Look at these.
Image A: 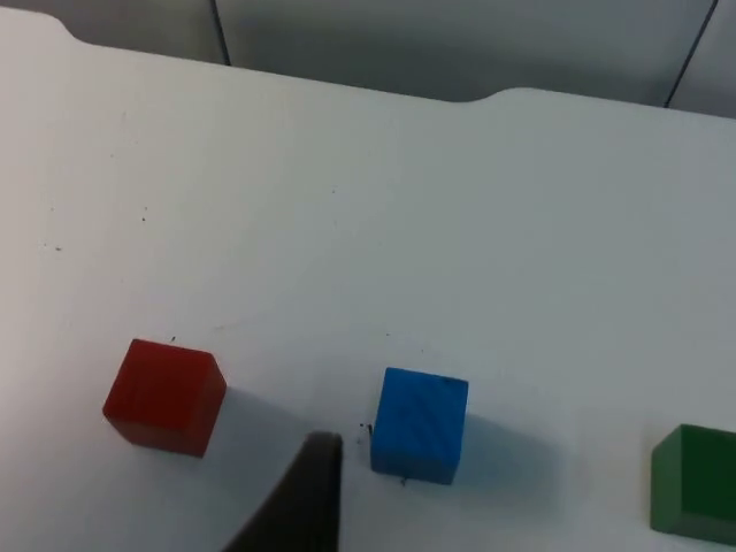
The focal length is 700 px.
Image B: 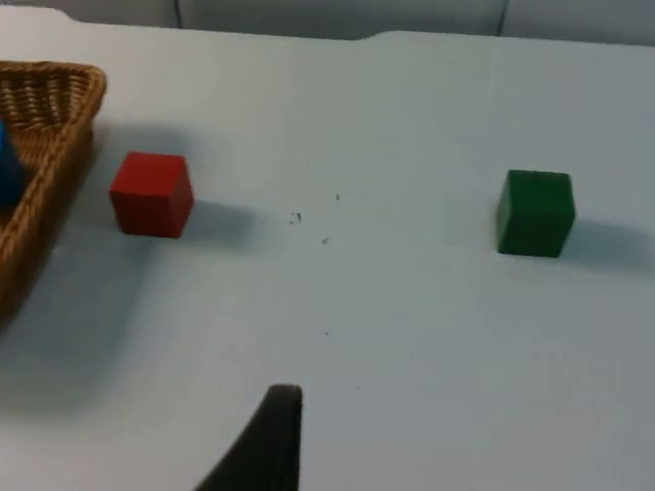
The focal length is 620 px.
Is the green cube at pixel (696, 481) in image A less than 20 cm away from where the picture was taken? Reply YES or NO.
NO.
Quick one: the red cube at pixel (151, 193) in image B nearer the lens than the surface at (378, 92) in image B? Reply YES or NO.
YES.
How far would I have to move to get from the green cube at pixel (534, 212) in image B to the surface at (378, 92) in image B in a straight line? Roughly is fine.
Approximately 26 cm.
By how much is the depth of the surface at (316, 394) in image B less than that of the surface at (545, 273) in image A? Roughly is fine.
7 cm.
